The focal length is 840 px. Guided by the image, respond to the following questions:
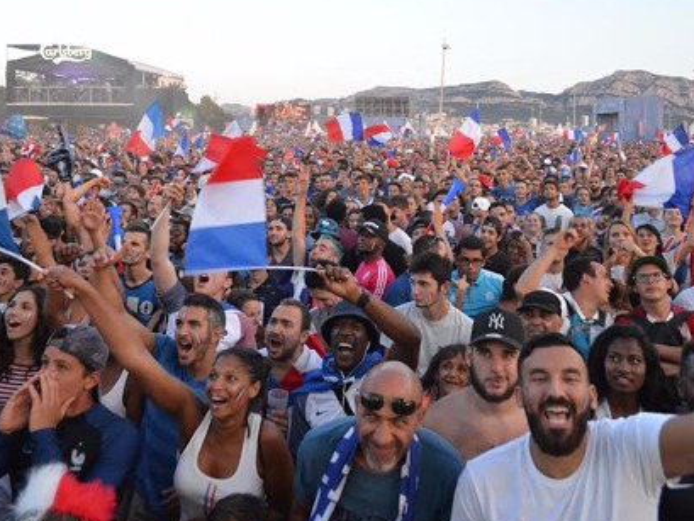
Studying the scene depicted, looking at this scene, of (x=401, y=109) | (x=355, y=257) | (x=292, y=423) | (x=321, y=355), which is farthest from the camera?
(x=401, y=109)

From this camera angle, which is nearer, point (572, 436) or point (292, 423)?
point (572, 436)

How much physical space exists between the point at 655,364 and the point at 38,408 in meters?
2.64

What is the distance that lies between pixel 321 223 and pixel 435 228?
3.82 feet

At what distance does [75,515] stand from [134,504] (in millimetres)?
1145

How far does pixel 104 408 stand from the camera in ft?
11.8

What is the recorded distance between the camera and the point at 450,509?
9.77 feet

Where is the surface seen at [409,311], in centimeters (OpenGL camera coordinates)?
(40, -32, -532)

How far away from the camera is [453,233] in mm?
10096

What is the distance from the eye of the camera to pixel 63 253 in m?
6.49

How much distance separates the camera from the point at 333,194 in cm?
1218

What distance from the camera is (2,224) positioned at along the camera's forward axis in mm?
4400

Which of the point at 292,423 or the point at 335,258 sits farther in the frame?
the point at 335,258

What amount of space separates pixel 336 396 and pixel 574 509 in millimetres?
1882

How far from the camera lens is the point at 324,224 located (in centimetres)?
844

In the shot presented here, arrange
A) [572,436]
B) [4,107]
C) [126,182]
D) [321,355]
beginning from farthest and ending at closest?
1. [4,107]
2. [126,182]
3. [321,355]
4. [572,436]

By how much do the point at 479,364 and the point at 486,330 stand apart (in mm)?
528

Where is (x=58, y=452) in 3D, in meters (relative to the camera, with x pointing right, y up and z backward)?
(-1.08, -0.72, -3.19)

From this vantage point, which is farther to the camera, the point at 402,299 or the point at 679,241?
the point at 679,241

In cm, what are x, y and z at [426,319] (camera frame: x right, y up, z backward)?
(49, -37, -521)

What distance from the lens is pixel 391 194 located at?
41.5 feet

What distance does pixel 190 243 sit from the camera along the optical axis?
4.45 m

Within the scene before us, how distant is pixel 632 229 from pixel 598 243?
87.1 inches
